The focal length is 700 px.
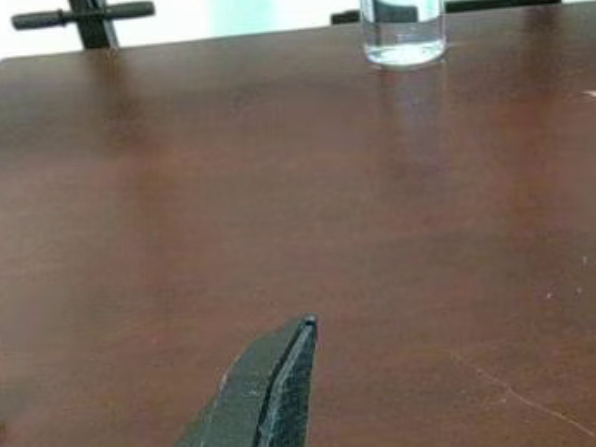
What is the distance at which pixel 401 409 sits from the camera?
0.831 feet

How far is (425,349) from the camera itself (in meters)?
0.278

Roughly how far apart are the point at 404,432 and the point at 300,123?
29.7cm

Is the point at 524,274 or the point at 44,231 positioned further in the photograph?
the point at 44,231

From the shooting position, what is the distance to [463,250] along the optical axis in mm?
334

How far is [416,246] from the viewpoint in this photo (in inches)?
13.54

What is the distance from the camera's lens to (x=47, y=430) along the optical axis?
28.1 cm

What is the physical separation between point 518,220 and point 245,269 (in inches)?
5.54

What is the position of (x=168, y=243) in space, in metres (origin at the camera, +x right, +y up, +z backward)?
(-0.068, -0.011, -0.390)

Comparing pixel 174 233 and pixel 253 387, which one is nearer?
pixel 253 387

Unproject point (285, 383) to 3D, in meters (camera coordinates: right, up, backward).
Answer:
(-0.001, -0.020, -0.088)

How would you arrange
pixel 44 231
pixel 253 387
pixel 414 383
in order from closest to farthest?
pixel 253 387 < pixel 414 383 < pixel 44 231

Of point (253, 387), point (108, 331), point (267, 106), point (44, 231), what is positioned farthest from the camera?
point (267, 106)

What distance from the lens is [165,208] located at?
424mm

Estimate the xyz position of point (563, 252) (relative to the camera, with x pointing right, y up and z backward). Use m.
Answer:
(0.126, -0.014, -0.319)

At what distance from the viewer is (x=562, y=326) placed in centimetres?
27.6

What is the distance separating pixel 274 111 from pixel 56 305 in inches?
9.17

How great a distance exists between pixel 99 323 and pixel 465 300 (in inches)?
6.59

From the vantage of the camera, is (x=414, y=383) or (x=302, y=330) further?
(x=414, y=383)

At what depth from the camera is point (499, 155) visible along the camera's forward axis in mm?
412

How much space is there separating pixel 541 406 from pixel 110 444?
160 mm

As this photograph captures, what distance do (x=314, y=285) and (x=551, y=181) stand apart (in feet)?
0.493

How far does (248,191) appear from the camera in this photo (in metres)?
0.426
